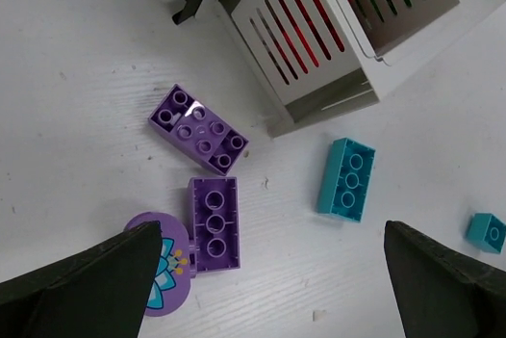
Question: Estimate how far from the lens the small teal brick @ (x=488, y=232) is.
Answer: 15.0 in

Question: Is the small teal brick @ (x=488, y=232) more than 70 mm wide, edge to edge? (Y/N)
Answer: N

